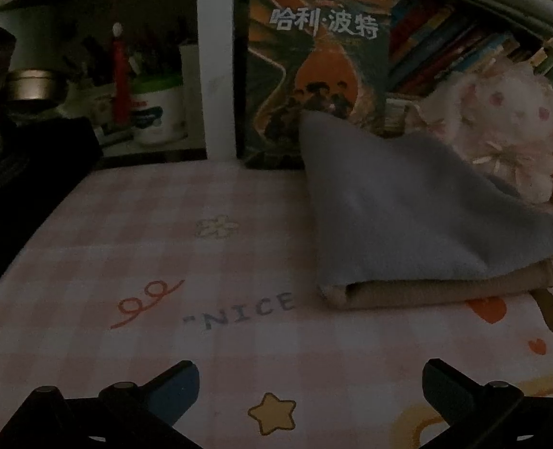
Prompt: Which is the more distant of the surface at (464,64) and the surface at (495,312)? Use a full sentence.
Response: Of the surface at (464,64) and the surface at (495,312), the one farther from the camera is the surface at (464,64).

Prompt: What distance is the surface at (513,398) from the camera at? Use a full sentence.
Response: The range from the camera to the surface at (513,398) is 7 cm.

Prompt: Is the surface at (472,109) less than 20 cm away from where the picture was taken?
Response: No

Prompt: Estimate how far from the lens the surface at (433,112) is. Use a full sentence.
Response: From the viewpoint of this photo, the surface at (433,112) is 40 cm away.

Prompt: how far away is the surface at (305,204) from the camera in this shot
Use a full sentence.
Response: Looking through the camera, the surface at (305,204) is about 35 cm away.

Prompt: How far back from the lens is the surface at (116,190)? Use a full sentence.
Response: The camera sees the surface at (116,190) at a depth of 40 cm.

